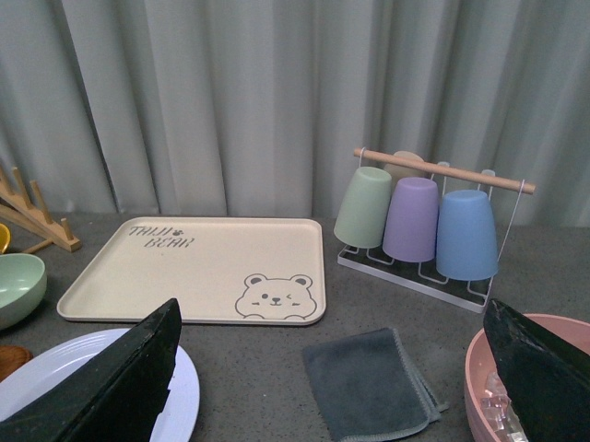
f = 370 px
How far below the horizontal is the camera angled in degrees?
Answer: about 29°
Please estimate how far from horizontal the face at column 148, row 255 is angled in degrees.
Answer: about 1°
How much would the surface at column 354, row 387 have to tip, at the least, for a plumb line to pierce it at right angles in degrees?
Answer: about 3°
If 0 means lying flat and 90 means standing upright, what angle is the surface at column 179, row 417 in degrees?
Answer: about 18°
